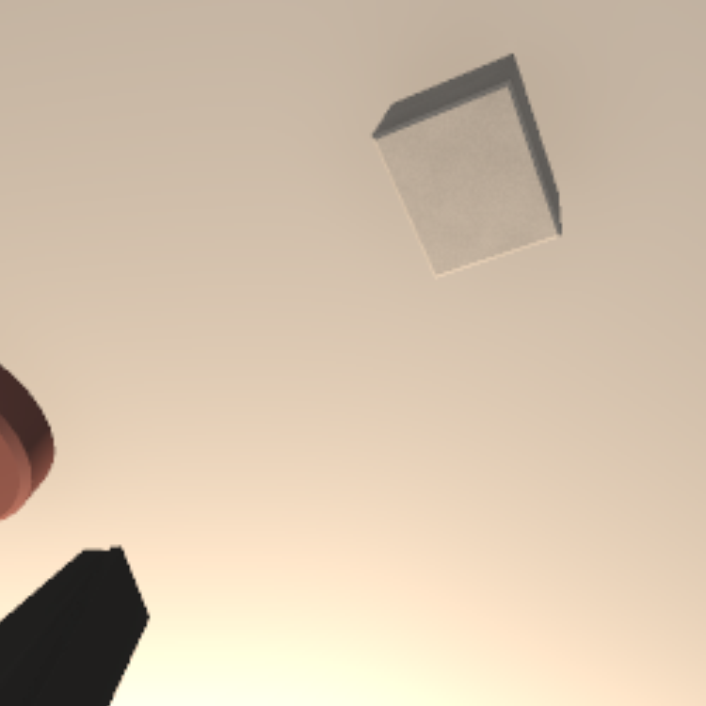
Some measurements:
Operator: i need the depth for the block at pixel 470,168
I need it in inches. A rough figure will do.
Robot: 7 inches.
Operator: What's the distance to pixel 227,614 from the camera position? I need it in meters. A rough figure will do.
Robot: 0.36 meters.
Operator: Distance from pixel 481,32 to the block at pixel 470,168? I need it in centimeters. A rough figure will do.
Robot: 4 centimeters.
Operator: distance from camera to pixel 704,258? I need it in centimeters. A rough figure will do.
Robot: 21 centimeters.
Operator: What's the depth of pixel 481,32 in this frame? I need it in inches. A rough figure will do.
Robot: 8 inches.
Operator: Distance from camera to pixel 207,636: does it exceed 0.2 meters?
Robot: Yes.
